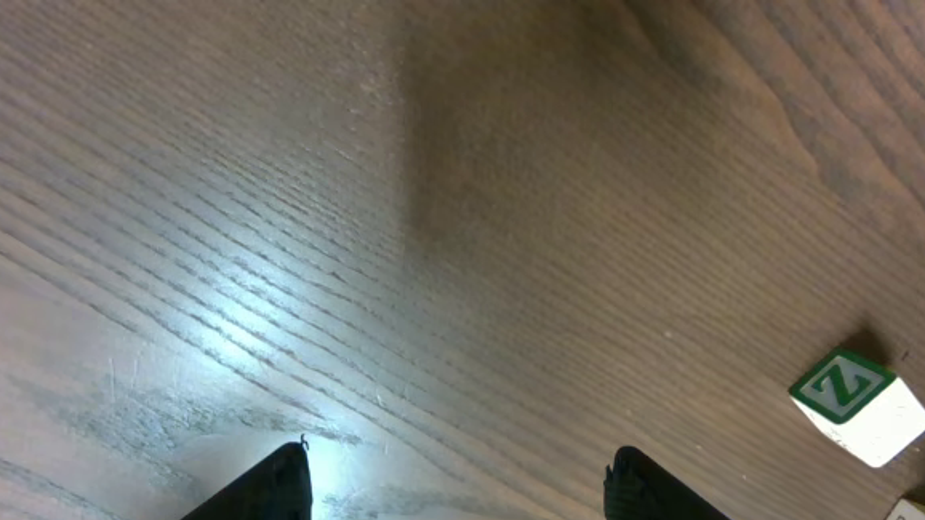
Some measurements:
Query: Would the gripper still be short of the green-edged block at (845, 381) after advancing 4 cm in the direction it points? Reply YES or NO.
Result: YES
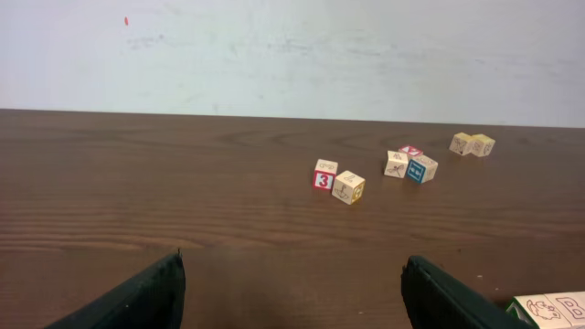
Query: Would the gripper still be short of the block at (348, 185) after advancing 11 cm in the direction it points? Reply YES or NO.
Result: YES
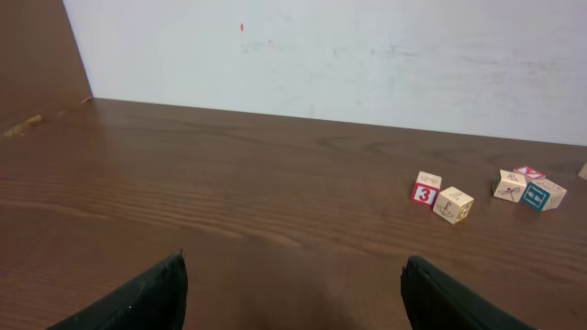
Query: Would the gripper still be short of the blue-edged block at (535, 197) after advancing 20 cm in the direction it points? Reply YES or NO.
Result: YES
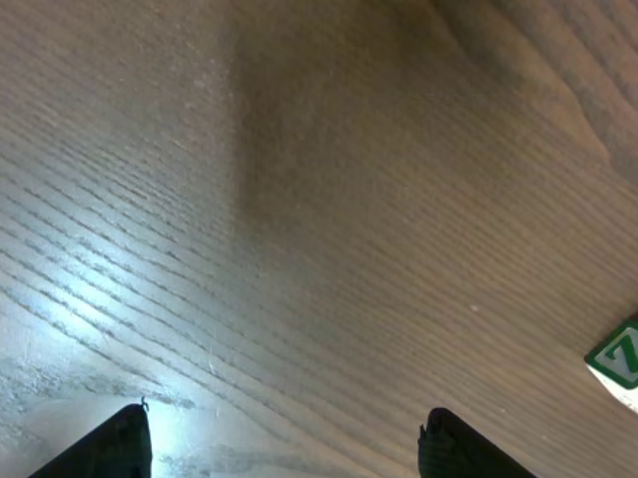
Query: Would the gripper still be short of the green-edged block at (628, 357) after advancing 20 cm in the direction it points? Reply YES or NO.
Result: NO
